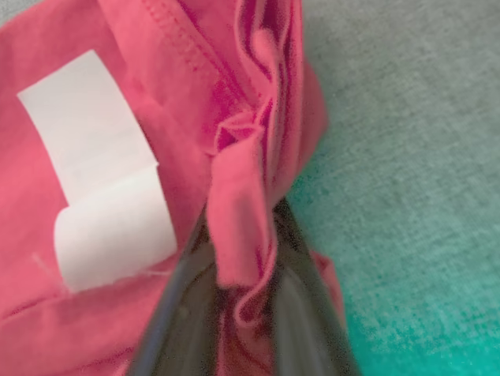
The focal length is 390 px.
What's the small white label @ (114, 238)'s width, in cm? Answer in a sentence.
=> The physical width of the small white label @ (114, 238) comes out to 2.7 centimetres.
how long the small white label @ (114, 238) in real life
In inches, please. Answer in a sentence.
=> In real life, the small white label @ (114, 238) is about 2.4 inches long.
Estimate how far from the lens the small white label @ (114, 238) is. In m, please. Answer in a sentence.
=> The range from the camera to the small white label @ (114, 238) is 0.090 metres.
